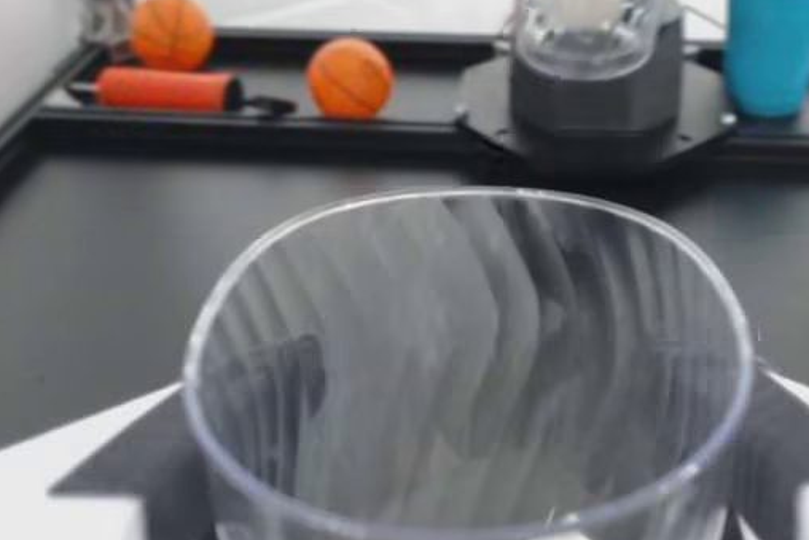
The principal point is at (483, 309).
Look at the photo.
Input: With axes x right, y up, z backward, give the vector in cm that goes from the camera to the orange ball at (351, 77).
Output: (-9.7, 17.0, -74.3)
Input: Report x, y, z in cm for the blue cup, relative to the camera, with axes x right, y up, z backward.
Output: (21.9, 17.2, -75.2)
